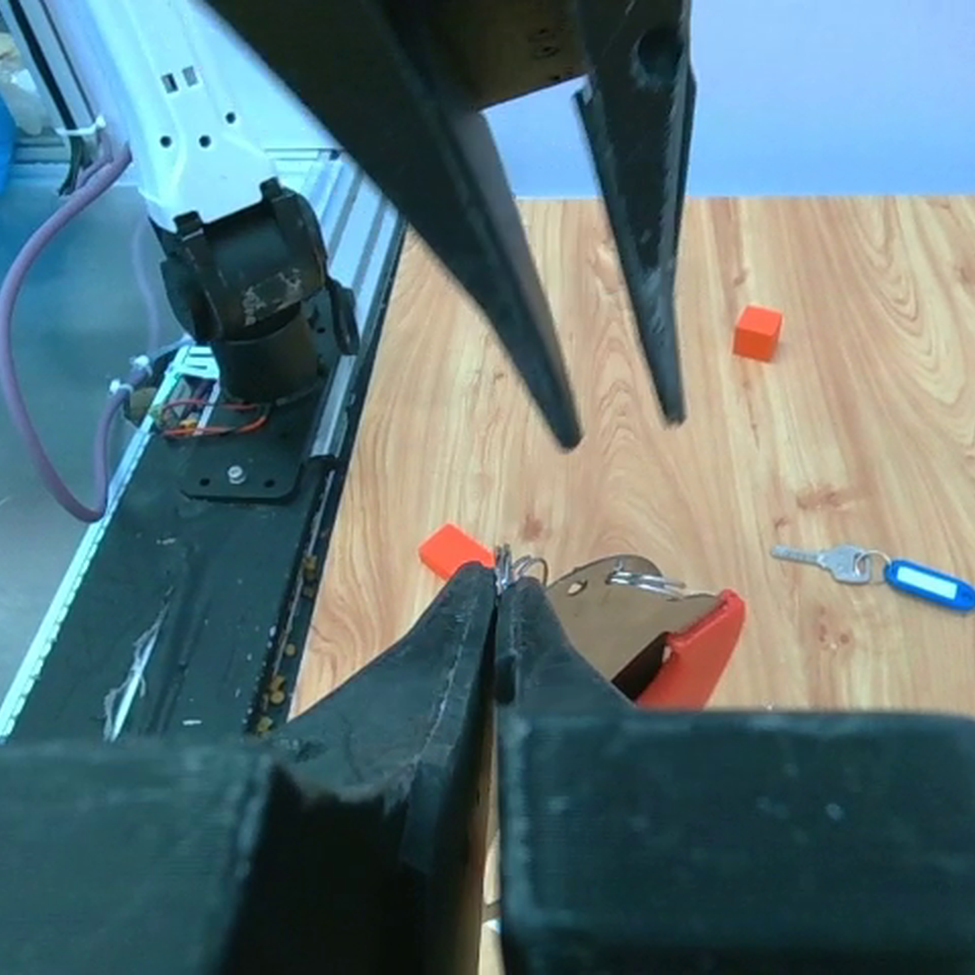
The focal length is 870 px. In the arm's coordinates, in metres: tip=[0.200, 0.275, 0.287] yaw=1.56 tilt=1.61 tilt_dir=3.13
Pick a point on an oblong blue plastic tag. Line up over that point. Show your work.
Oblong blue plastic tag: pixel (884, 577)
Spot straight below the gripper: below the picture
Error right in the picture ≈ 0.190 m
Error up in the picture ≈ 0.191 m
Picture right, in the arm's axes = (cos(yaw), sin(yaw)) = (cos(1.56), sin(1.56)) = (0.011, 1.000)
Picture up, in the arm's axes = (-sin(yaw), cos(yaw)) = (-1.000, 0.011)
Move = error right · picture right + error up · picture up = 0.190 · (0.011, 1.000) + 0.191 · (-1.000, 0.011) = (-0.189, 0.192) m
Goal = tip + move = (0.200, 0.275) + (-0.189, 0.192) = (0.011, 0.467) m
Length of the move = √((-0.189)² + 0.192²) = 0.269 m
Lined up already (within 0.02 m)? 0.269 ≥ 0.02, so no
